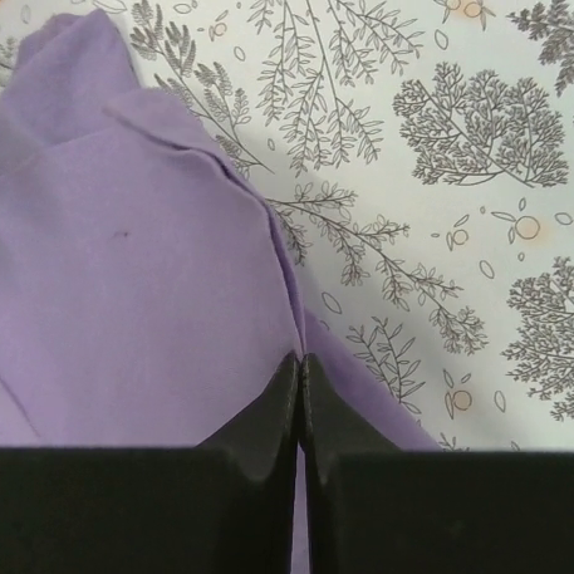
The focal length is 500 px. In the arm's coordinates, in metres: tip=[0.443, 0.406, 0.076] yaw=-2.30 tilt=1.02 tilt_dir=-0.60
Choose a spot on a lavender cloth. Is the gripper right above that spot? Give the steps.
Lavender cloth: at (92, 259)
Going straight down, the gripper lands at: (331, 366)
Gap right in the image: about -0.100 m
Gap up in the image: about 0.046 m
Image right, in the arm's axes = (cos(yaw), sin(yaw)) = (cos(-2.30), sin(-2.30)) = (-0.666, -0.746)
Image up, in the arm's axes = (-sin(yaw), cos(yaw)) = (0.746, -0.666)
Move = gap right * image right + gap up * image up = -0.100 * (-0.666, -0.746) + 0.046 * (0.746, -0.666) = (0.101, 0.044) m
Goal = tip + move = (0.443, 0.406) + (0.101, 0.044) = (0.544, 0.450) m
Length of the move = sqrt(0.101^2 + 0.044^2) = 0.110 m
Lined up (within 0.02 m)? 0.110 >= 0.02, so no
